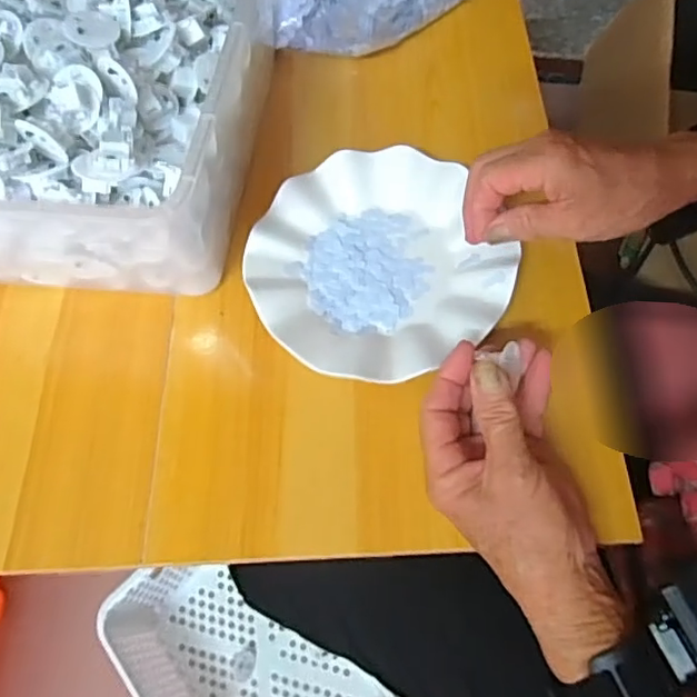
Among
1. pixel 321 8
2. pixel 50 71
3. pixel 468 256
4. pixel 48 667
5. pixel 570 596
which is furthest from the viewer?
pixel 48 667

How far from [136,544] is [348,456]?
13.7 centimetres

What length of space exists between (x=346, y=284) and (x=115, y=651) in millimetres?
565

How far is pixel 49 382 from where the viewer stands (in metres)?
0.462

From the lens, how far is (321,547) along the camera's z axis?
15.78 inches

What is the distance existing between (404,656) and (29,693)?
624mm

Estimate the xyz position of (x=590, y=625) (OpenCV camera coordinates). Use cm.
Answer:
(11.9, 13.2, 32.5)

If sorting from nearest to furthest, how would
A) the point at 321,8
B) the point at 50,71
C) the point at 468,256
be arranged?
the point at 50,71, the point at 468,256, the point at 321,8

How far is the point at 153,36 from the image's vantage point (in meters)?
0.402

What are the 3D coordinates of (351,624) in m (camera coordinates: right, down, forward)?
(0.004, 0.192, 0.483)

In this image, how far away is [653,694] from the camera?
32.1 centimetres

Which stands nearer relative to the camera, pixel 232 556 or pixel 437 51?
pixel 232 556

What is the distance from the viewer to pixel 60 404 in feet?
1.500

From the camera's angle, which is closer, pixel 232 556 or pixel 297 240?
pixel 232 556

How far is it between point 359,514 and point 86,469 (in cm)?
18.2

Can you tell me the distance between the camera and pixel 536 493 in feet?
1.071

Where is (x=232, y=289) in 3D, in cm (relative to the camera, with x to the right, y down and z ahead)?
(-8.4, -4.6, 47.2)

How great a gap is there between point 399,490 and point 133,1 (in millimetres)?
363

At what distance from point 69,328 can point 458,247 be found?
289 millimetres

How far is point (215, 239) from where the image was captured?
43.5 cm

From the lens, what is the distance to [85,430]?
451 millimetres

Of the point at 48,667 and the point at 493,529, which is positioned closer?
the point at 493,529

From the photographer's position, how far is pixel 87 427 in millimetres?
452
